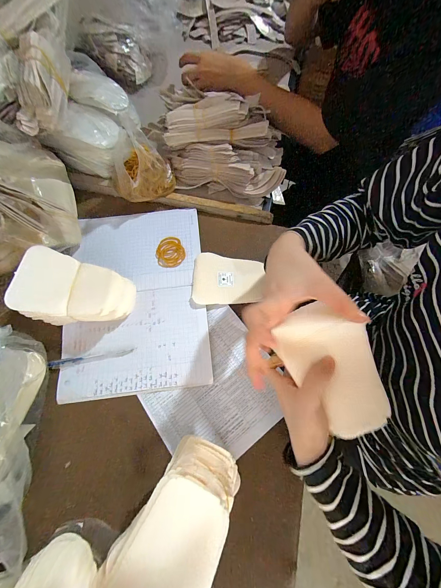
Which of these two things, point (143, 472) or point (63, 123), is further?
point (63, 123)

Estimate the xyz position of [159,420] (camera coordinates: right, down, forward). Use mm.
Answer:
(-95, 196, 358)

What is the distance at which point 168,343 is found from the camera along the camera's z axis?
39.0 cm

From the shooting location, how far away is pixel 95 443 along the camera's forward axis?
14.16 inches

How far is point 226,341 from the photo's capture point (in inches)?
15.56

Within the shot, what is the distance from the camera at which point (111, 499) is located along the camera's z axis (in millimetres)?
322

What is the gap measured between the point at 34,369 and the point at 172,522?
0.282 m

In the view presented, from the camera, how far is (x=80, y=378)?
377 mm

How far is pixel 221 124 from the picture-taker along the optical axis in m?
0.426

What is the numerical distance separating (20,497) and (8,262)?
36.4cm

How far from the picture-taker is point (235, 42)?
2.223ft

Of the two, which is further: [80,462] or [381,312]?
[381,312]

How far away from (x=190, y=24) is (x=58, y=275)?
846 millimetres

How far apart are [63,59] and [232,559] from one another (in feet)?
2.687

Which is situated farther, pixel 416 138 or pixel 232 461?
pixel 416 138

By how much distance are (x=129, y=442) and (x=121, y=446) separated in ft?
0.042

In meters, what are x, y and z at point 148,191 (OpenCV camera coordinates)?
(-0.143, -0.205, 0.460)

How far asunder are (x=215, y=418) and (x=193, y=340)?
0.409 feet

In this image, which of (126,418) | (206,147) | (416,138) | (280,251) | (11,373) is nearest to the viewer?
(280,251)

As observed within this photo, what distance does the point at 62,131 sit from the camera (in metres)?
0.407

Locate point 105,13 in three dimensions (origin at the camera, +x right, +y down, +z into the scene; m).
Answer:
(-0.303, -0.739, 0.605)

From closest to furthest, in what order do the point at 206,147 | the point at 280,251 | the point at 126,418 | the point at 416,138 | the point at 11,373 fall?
the point at 280,251
the point at 11,373
the point at 126,418
the point at 206,147
the point at 416,138

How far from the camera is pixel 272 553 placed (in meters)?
0.298
